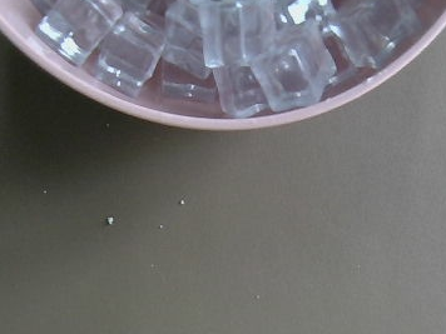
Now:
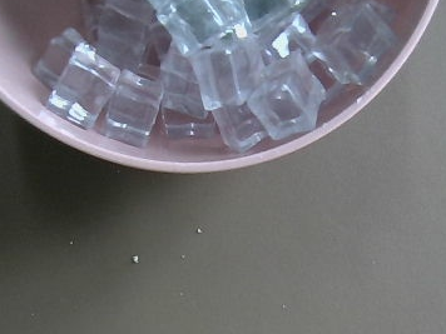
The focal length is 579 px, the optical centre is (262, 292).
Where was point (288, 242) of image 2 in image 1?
[274, 230]
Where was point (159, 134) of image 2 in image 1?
[155, 90]
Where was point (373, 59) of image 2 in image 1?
[392, 44]
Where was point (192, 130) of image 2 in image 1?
[190, 92]
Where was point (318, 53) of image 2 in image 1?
[336, 27]
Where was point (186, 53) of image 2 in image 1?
[194, 0]
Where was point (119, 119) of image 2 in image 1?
[113, 63]
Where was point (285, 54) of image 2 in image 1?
[299, 21]
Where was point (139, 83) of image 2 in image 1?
[142, 29]
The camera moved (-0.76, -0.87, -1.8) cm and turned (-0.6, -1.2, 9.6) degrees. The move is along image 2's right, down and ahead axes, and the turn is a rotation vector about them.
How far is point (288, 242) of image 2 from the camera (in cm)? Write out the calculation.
In image 1: (274, 230)
Lens distortion: small
Without the rotation = (274, 230) rotated by (0.6, 1.2, -9.6) degrees = (275, 222)
Disparity in y = 222 - 242 = -20 px
Pixels from centre = 222 - 292 = -70 px
Depth = (focal length * move down - pixels from centre * move ahead) / disparity = (579 * (-0.87) - (-70) * (-1.8)) / (-20) = (-503.73 - 126) / (-20) = -629.73 / (-20) = 31.5 cm
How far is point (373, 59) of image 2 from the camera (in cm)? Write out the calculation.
In image 1: (392, 44)
Lens distortion: small
Without the rotation = (392, 44) rotated by (0.6, 1.2, -9.6) degrees = (361, 16)
Disparity in y = 16 - 59 = -43 px
Pixels from centre = 16 - 292 = -276 px
Depth = (focal length * move down - pixels from centre * move ahead) / disparity = (579 * (-0.87) - (-276) * (-1.8)) / (-43) = (-503.73 - 496.8) / (-43) = -1000.53 / (-43) = 23.3 cm
